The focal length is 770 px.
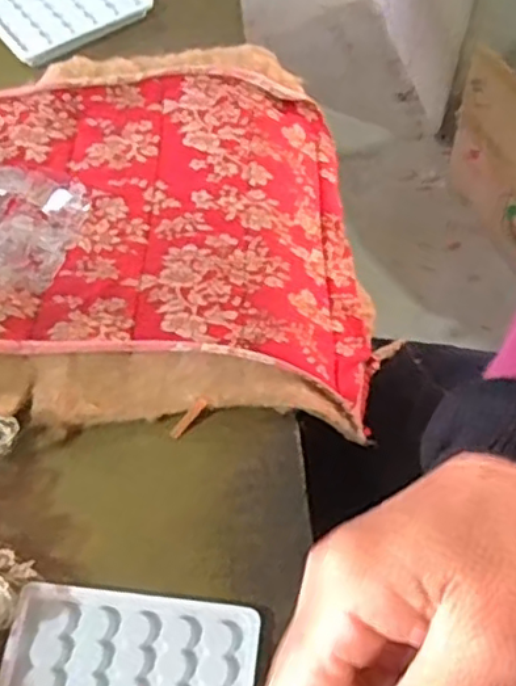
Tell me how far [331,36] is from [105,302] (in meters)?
1.335

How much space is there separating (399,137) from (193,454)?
4.016ft

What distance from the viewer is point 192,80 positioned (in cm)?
44.7

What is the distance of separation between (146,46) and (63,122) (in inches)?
3.58

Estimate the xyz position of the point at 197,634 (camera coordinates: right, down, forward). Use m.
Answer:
(-0.023, 0.112, 0.296)

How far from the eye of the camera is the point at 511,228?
1207 millimetres

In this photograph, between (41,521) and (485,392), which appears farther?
(41,521)

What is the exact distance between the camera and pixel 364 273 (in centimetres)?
123.5

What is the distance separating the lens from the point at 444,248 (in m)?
1.281

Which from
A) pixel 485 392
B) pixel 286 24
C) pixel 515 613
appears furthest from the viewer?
pixel 286 24

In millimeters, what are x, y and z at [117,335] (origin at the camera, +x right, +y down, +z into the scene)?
(-66, -4, 359)

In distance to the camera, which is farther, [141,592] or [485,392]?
[141,592]

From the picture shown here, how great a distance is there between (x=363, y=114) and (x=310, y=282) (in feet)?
3.773

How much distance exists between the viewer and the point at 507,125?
1.097 m

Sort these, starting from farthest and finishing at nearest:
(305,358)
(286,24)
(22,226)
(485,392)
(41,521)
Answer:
1. (286,24)
2. (22,226)
3. (305,358)
4. (41,521)
5. (485,392)

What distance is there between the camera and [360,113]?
1459 mm

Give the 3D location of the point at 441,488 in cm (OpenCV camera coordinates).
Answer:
(5.7, 4.5, 23.9)

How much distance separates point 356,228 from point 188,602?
102.3 centimetres

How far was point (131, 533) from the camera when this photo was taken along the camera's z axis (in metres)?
0.317

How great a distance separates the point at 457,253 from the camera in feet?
4.198

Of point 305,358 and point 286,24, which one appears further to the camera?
point 286,24

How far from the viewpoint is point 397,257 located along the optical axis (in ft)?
4.140

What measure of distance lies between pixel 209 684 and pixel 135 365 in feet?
0.458
